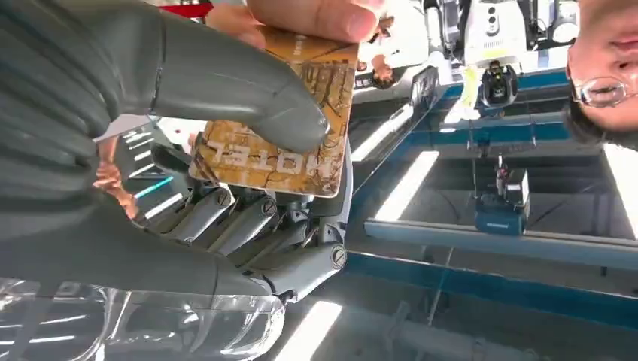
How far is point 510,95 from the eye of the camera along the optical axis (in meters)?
2.024

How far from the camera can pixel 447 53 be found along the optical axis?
6.391ft

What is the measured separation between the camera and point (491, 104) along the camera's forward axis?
2.099 metres

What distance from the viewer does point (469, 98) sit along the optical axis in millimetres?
1973
